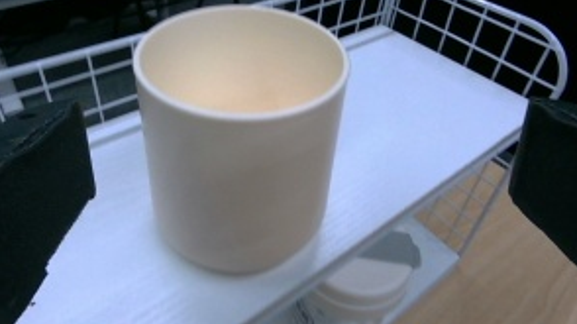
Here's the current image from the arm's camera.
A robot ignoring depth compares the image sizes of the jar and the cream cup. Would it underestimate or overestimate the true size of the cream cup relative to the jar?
Overestimate.

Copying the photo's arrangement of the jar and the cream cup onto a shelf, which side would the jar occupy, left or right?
Right.

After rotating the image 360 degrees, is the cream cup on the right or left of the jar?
Left.

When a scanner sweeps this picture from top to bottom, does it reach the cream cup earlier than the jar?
Yes.

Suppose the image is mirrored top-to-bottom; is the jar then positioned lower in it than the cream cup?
No.

